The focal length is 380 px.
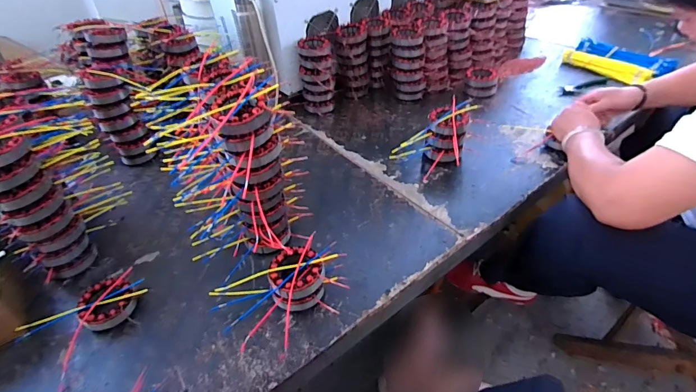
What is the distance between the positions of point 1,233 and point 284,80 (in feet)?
2.318

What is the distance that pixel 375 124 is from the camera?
101.6 centimetres

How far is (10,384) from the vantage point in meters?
0.542

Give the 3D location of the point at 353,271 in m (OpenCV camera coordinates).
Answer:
(0.008, 0.131, 0.660)

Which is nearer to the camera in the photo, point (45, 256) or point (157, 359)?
point (157, 359)

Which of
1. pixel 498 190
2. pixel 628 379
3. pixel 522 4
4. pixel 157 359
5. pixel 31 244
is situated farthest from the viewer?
pixel 522 4

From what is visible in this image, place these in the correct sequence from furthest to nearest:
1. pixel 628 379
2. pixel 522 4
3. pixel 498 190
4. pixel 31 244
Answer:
pixel 522 4, pixel 628 379, pixel 498 190, pixel 31 244

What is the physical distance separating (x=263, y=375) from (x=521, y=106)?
0.922 meters

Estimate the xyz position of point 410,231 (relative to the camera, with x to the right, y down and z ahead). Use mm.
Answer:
(117, 67, 734)

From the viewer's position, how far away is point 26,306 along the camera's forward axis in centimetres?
64.3

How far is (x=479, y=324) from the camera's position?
1167 millimetres

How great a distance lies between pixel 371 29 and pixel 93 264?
2.902ft

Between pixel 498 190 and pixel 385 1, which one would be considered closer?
pixel 498 190

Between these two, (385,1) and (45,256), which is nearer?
(45,256)

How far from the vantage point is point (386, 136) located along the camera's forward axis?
3.176 feet

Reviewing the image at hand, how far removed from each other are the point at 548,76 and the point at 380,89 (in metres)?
0.487

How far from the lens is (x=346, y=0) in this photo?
1046 mm

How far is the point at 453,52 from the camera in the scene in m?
1.110

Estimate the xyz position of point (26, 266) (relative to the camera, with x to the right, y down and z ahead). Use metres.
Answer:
(-0.563, 0.123, 0.636)

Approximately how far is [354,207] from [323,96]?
0.393 metres

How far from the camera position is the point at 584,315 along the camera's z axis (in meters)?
1.168

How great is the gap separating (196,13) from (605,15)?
149.9 centimetres

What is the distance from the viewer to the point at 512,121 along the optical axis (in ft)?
3.267
